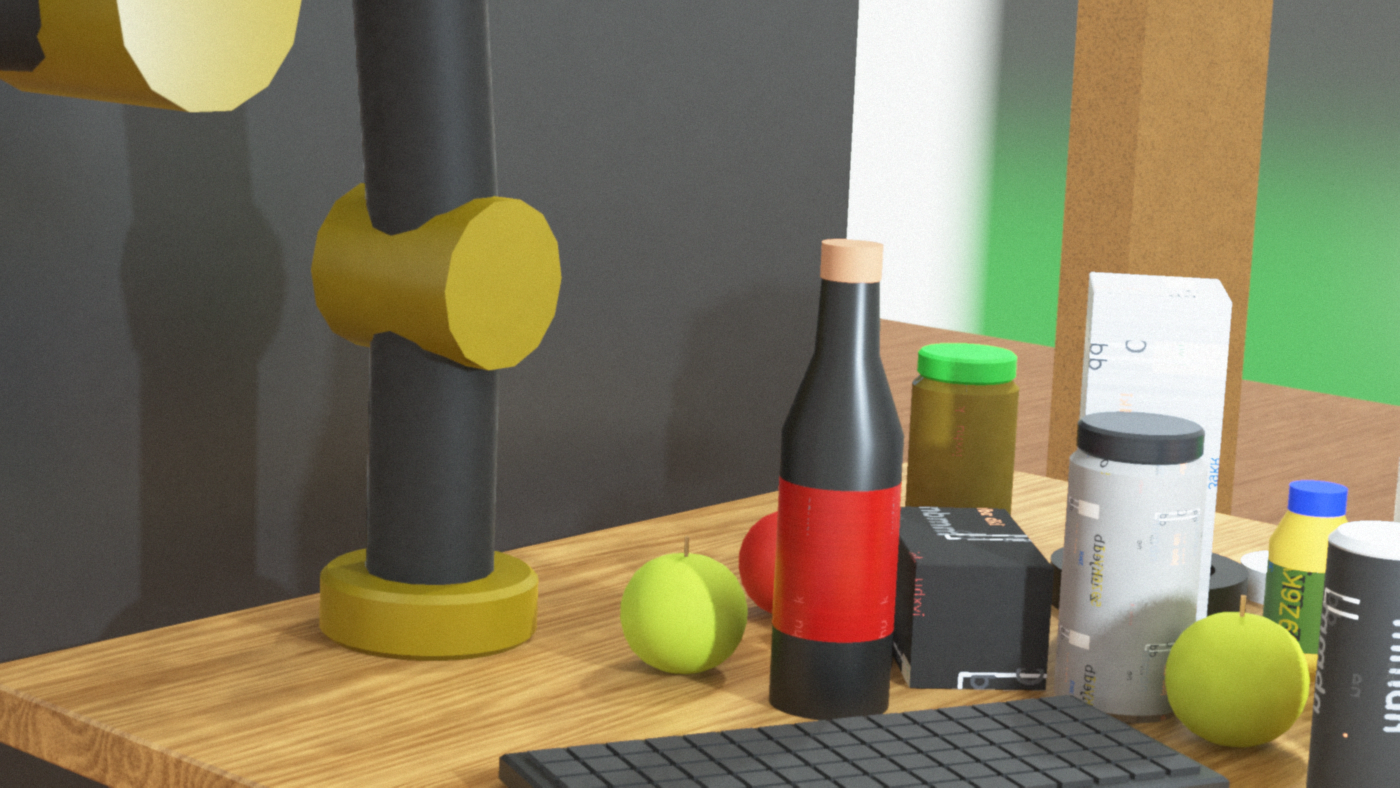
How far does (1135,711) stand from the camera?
129.1 cm

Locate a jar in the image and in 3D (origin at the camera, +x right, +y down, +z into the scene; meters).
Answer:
[1129, 559], at (0.209, 0.080, 1.277)

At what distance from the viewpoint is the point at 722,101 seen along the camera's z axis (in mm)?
1828

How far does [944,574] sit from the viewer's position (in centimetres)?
132.9

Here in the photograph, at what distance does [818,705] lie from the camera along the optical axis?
1281 mm

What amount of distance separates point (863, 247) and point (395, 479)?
28.2 cm

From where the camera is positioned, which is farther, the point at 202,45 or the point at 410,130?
the point at 410,130

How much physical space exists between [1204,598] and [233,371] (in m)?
0.57

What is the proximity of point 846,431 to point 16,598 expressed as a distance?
1.618 ft

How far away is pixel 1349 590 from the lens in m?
1.12

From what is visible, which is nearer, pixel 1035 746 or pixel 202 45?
pixel 202 45

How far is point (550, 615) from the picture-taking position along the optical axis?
1446 mm

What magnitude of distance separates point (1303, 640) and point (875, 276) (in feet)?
1.05

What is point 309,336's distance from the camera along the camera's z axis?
5.169 ft

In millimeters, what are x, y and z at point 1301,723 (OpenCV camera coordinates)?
(300, 164, 1310)

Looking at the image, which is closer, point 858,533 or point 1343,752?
point 1343,752

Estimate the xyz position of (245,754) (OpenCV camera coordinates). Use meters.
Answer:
(-0.207, 0.164, 1.196)

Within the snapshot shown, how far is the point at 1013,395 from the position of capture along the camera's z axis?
4.949 ft
